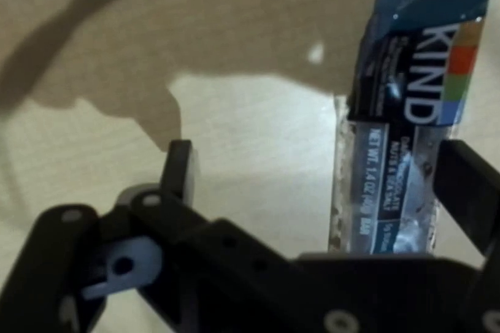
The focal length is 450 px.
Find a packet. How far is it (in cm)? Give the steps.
Pixel: (422, 36)
Edge pixels: (355, 77), (464, 102)
Span in the image = √((464 - 355)² + (102 - 77)²) = 112 px
True span ≈ 3.7 cm
Distance = focal length × true span / span in the image = 450 × 3.7 / 112 = 14.9 cm
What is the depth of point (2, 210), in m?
0.183
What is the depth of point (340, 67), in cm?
16.4
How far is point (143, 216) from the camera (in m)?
0.110
